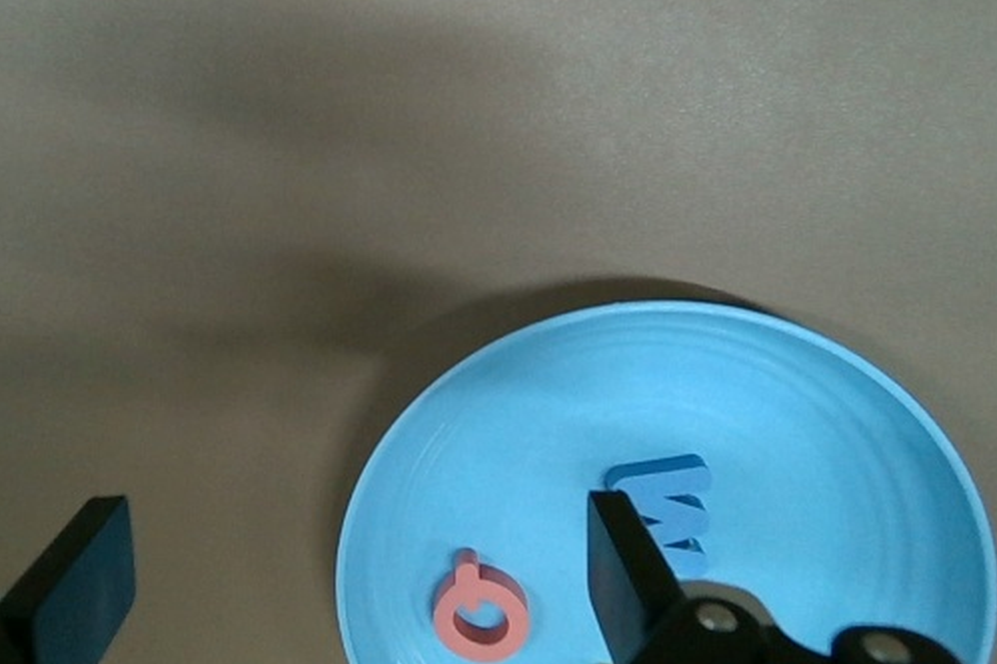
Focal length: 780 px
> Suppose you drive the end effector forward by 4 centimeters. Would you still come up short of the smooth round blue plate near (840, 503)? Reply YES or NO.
YES
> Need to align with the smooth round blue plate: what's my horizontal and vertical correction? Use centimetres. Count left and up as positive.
-14.8, -3.9
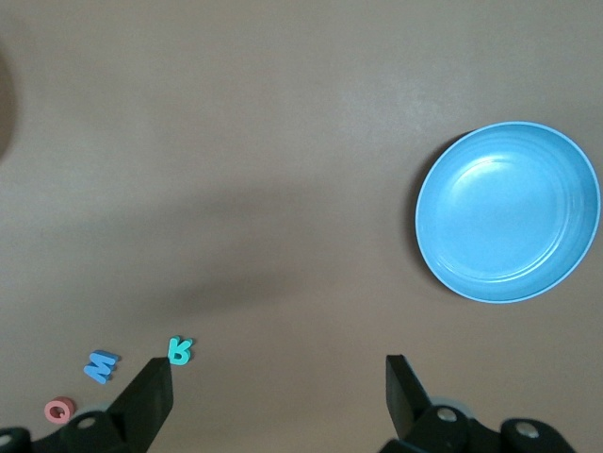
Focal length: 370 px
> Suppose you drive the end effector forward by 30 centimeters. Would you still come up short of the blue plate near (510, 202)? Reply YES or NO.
NO
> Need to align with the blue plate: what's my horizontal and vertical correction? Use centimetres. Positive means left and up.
-24.4, 6.0
